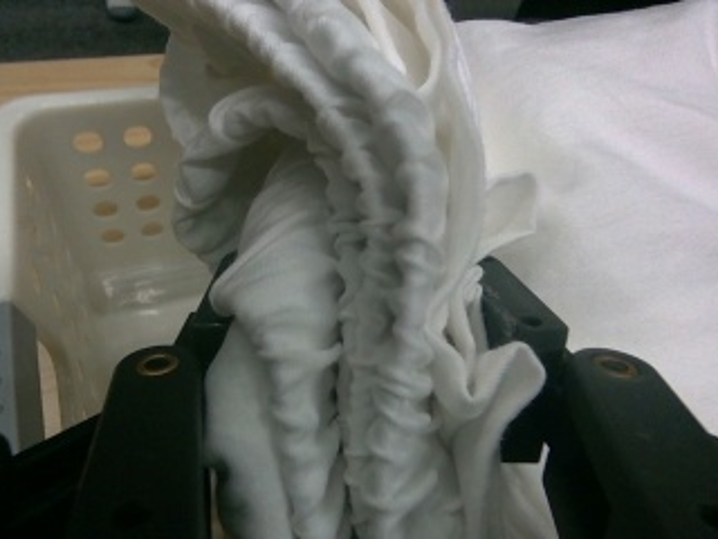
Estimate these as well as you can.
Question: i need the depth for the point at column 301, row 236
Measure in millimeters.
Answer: About 78 mm

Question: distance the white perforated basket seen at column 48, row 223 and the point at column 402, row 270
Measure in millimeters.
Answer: About 126 mm

